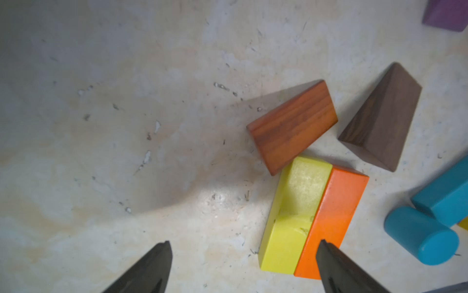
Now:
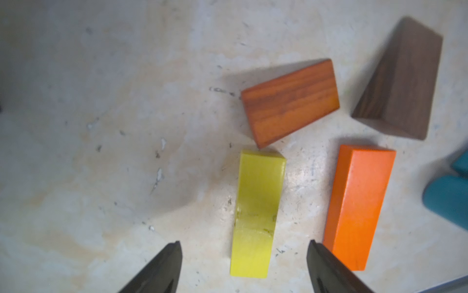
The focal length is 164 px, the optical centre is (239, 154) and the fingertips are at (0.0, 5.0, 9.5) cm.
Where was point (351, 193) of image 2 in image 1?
[326, 208]
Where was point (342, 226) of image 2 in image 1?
[313, 236]
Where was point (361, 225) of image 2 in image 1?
[329, 238]
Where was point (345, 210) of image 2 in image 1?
[318, 222]
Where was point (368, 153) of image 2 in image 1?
[346, 174]
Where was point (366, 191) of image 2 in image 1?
[339, 208]
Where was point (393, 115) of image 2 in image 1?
[372, 145]
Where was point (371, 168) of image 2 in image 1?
[346, 188]
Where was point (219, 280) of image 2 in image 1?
[190, 272]
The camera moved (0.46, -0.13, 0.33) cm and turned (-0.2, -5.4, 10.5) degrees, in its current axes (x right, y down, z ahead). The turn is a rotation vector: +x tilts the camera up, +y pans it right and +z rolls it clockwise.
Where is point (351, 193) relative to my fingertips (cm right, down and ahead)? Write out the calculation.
In image 1: (326, 208)
Lens distortion: small
Without the rotation = (326, 208) rotated by (0.2, 5.4, -10.5) degrees = (356, 191)
Parallax in x = 356 - 351 = 5 px, too small to triangulate
Depth by eye ≈ 10.5 cm
Right of the camera ≈ 7.2 cm
Down from the camera ≈ 2.3 cm
From the fingertips = (right, down, depth) - fingertips = (7.2, 2.3, 10.5) - (0.0, 5.0, 9.5) = (7.2, -2.7, 1.0) cm
Between the fingers? no
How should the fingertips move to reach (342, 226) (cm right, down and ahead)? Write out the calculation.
In image 1: (313, 236)
Lens distortion: small
Without the rotation = (313, 236) rotated by (0.2, 5.4, -10.5) degrees = (347, 223)
Parallax in x = 347 - 342 = 5 px, too small to triangulate
Depth by eye ≈ 11.1 cm
Right of the camera ≈ 7.0 cm
Down from the camera ≈ 4.5 cm
From the fingertips = (right, down, depth) - fingertips = (7.0, 4.5, 11.1) - (0.0, 5.0, 9.5) = (7.0, -0.5, 1.6) cm
Between the fingers? no
